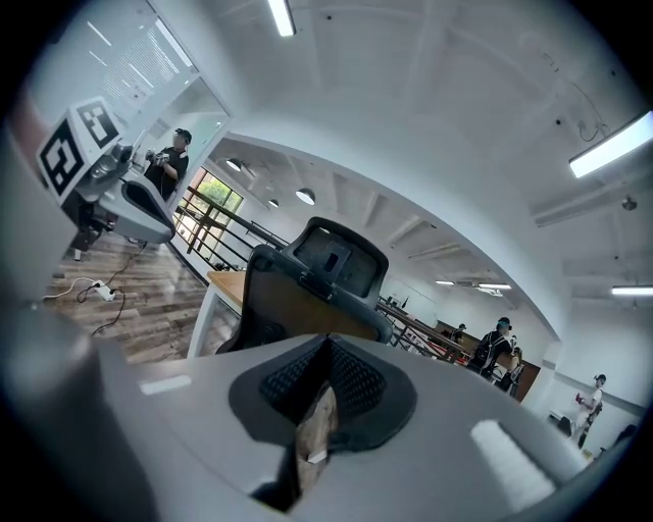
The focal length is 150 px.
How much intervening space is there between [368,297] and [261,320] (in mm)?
376

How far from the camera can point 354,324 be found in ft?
1.30

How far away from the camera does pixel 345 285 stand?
432 mm

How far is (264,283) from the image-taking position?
1.525 feet

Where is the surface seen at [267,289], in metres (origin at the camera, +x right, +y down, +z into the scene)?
(-0.189, 0.095, 0.465)

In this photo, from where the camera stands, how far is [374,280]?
45.1cm

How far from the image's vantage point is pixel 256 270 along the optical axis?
18.36 inches

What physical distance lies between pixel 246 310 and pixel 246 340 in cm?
13.4

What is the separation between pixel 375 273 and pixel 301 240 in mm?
255

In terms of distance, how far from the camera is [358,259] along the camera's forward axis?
0.43 m

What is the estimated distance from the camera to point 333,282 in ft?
1.26

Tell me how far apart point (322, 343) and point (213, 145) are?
3.13m

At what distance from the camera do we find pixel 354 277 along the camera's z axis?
1.434 feet

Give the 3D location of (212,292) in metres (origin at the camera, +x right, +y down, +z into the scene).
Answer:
(-0.526, 0.151, 0.603)

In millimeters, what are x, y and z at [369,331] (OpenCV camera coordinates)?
(115, 199, 390)

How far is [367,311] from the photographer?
0.39m

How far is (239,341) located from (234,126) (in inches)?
122.49
